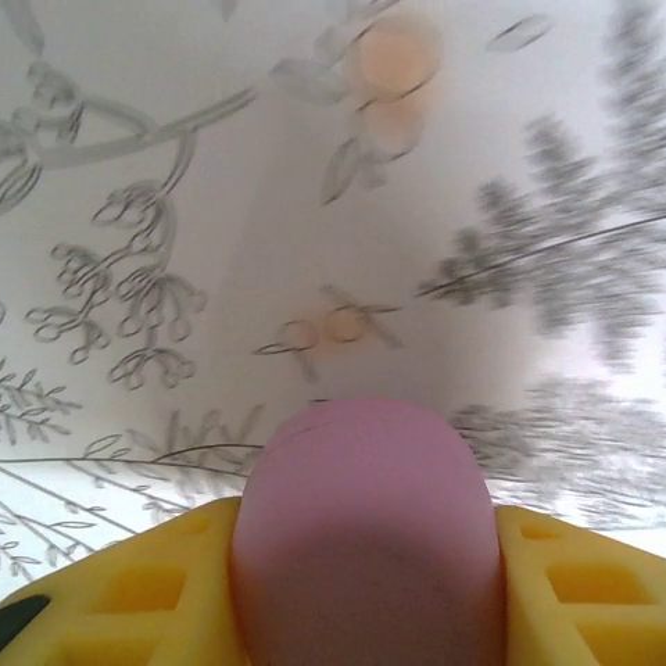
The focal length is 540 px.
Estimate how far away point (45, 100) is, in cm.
8.5
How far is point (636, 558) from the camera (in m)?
0.067
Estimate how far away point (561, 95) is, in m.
0.084
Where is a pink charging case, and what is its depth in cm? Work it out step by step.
Position in the image: (365, 548)
Opposite edges: (235, 532), (496, 532)
Apparent size = 496 - 235 = 261 px
Physical size ≈ 3.5 cm
Distance from the camera = focal length * physical size / apparent size = 540 * 3.5 / 261 = 7.2 cm
